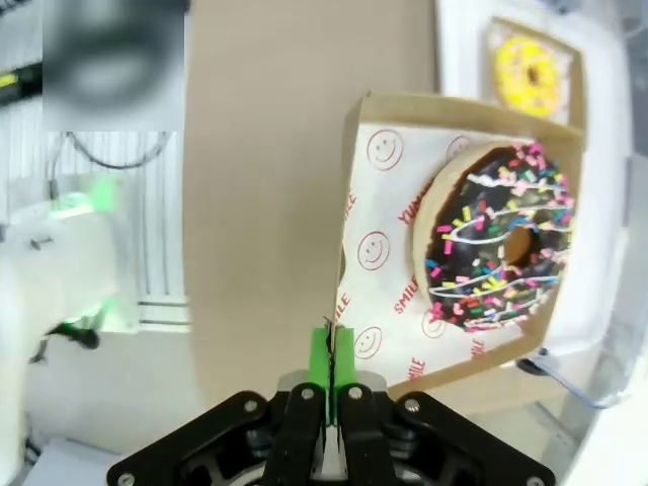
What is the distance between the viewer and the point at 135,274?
49.0 cm

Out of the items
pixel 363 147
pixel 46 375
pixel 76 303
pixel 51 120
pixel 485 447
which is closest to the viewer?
pixel 485 447

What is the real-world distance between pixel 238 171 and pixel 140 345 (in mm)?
1278

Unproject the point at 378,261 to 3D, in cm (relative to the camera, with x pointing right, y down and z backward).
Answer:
(2.3, 0.4, -16.0)

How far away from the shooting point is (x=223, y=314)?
1.228ft

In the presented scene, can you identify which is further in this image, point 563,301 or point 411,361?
point 563,301

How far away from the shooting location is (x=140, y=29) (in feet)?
1.316

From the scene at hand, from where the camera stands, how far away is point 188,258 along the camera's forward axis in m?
0.356

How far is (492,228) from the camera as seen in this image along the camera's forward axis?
14.3cm

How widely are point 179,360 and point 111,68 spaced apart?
121.7 cm

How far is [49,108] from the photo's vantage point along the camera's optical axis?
0.410 metres

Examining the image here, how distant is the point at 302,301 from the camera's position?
0.380 metres

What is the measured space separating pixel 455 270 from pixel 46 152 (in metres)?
0.573

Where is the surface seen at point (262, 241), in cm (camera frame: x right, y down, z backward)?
(-6.2, -1.1, -36.1)

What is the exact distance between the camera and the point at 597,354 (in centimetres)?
42.2

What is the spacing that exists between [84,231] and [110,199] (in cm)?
7.8

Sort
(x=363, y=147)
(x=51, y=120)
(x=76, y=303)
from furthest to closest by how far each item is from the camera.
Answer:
1. (x=51, y=120)
2. (x=76, y=303)
3. (x=363, y=147)

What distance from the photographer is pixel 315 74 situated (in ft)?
1.078

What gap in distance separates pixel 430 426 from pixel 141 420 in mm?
1756

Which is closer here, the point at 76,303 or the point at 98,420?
the point at 76,303

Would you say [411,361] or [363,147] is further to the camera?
[411,361]

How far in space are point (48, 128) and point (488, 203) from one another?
58.3 cm

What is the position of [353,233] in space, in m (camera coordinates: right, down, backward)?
(0.012, -0.008, -0.151)
